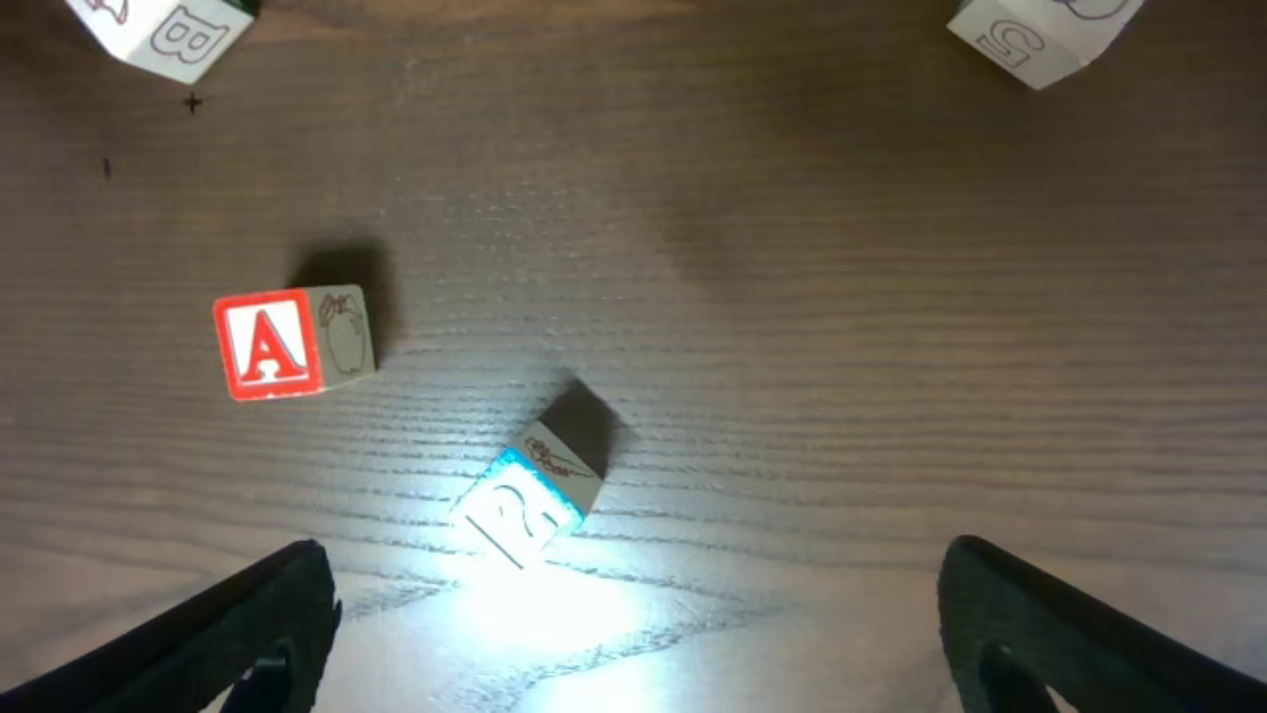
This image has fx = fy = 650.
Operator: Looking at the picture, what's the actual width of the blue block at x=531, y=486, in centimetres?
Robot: 3.7 centimetres
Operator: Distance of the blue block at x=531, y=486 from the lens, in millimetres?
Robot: 175 millimetres
